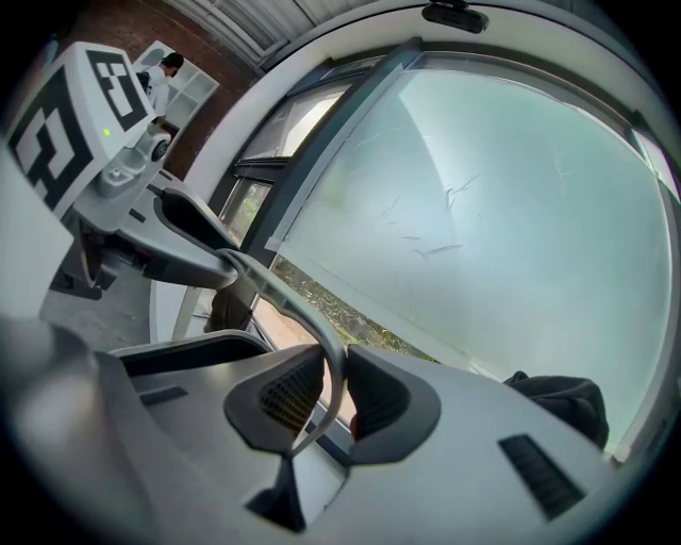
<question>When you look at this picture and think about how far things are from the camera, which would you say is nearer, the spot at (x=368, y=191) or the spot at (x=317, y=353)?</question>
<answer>the spot at (x=317, y=353)</answer>
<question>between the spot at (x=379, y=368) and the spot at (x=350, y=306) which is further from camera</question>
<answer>the spot at (x=350, y=306)</answer>
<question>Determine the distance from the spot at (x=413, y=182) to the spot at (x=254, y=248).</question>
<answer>0.57 m</answer>
